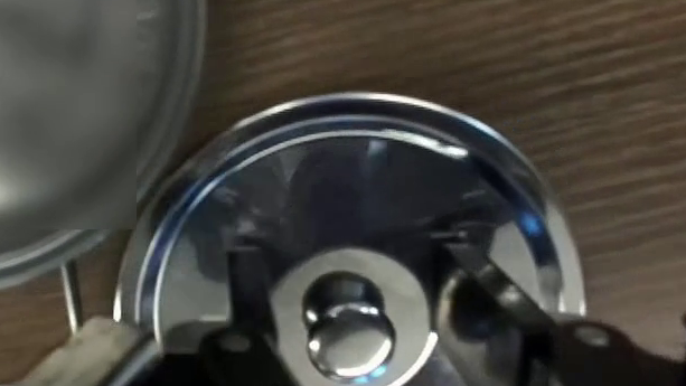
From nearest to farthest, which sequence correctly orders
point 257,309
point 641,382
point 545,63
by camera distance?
point 641,382
point 257,309
point 545,63

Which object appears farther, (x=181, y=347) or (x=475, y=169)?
(x=475, y=169)

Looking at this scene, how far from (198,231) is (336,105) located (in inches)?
1.39

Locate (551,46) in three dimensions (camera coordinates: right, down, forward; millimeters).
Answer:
(38, -27, 160)

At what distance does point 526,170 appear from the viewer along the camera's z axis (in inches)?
6.37

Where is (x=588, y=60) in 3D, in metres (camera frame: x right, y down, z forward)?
(0.045, -0.025, 0.162)

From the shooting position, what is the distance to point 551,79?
16.2 centimetres

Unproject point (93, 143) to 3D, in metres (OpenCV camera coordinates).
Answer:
(-0.047, -0.009, 0.150)

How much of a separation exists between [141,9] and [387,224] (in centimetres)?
6.0

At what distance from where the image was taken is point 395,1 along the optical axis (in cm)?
15.6

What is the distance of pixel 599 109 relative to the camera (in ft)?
0.539

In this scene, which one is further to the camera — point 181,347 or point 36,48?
point 36,48

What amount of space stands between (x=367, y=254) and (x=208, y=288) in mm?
32

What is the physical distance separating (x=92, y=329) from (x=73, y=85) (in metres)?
0.052

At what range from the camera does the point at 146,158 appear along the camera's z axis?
146 millimetres

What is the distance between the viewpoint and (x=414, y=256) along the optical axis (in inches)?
6.26

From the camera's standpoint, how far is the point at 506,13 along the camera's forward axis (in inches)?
6.22

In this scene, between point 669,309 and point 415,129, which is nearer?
point 415,129

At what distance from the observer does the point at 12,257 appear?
0.458ft

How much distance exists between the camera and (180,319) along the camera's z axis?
0.159 meters

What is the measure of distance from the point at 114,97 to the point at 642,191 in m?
0.104

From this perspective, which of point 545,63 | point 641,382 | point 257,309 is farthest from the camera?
point 545,63

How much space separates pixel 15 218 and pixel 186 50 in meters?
0.046
